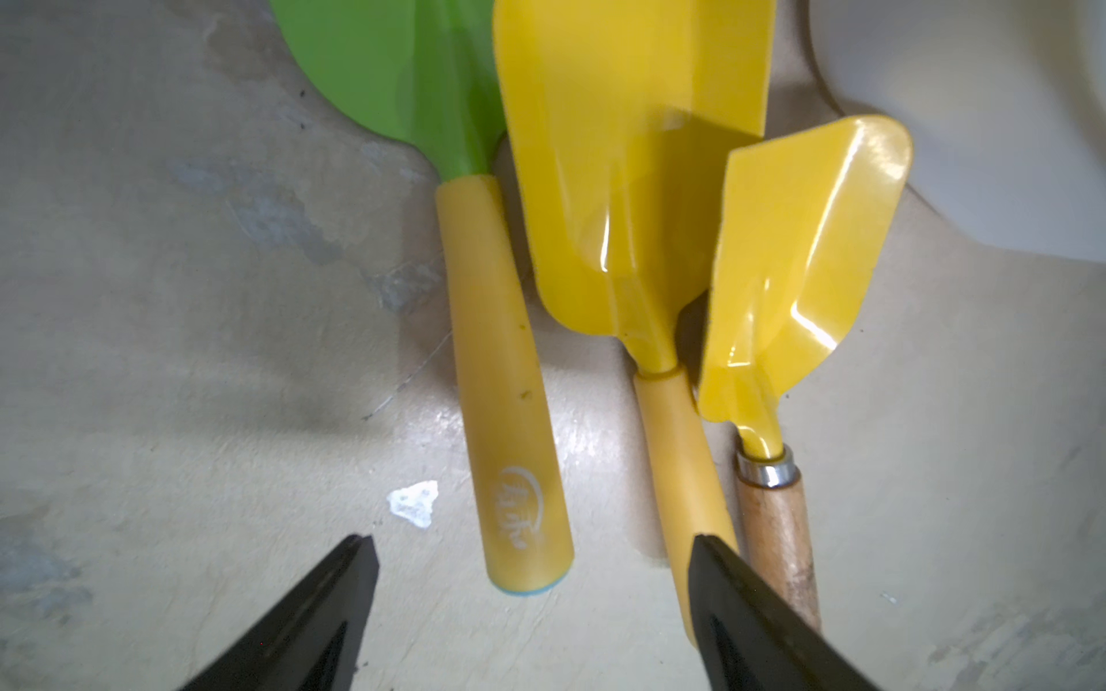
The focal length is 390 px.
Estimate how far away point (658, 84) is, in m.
0.095
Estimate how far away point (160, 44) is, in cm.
8.2
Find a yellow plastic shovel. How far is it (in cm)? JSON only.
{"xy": [635, 82], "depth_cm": 9.3}
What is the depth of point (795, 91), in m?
0.117
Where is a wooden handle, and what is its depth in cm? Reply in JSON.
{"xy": [773, 509], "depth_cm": 13.9}
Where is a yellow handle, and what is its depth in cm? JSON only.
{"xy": [504, 409], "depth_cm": 9.5}
